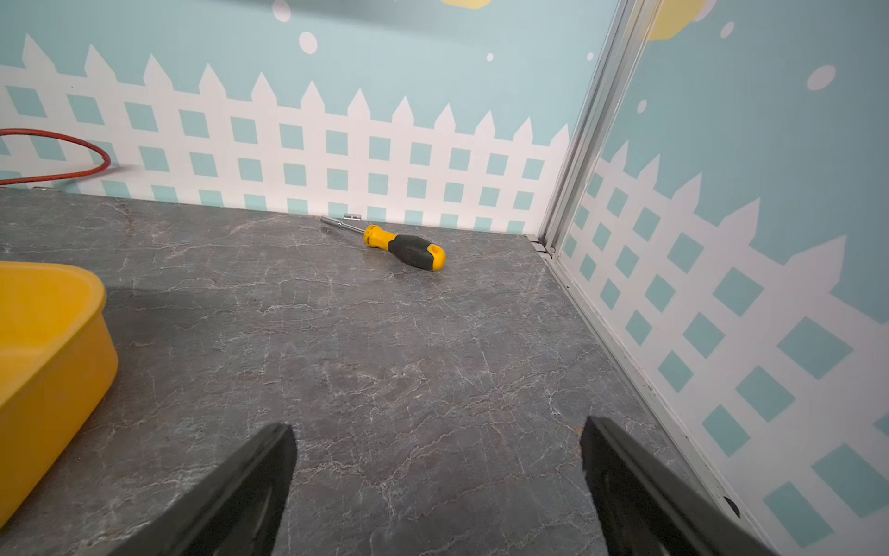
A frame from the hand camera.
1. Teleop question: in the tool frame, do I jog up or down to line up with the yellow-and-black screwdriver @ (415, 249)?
down
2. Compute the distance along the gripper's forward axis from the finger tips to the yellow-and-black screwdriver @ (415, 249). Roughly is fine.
284 millimeters
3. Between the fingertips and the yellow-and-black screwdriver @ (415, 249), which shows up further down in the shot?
the fingertips
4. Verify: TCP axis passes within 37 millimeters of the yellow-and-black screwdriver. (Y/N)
N
